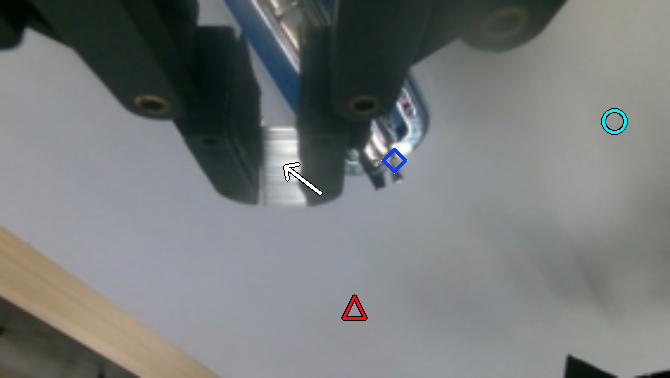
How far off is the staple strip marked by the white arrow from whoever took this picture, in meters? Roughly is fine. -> Relative to the camera, the staple strip marked by the white arrow sits at a depth of 0.10 meters.
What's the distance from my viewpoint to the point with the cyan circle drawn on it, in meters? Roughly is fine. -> From the viewpoint of this photo, the point with the cyan circle drawn on it is 0.22 meters away.
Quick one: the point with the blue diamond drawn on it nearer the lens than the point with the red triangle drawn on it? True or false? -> True.
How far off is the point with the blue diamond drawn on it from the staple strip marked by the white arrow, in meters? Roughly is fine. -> Taking depth into account, the staple strip marked by the white arrow and the point with the blue diamond drawn on it are 0.10 meters apart.
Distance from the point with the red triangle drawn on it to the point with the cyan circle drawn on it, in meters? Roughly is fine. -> From the point with the cyan circle drawn on it to the point with the red triangle drawn on it it is 0.20 meters.
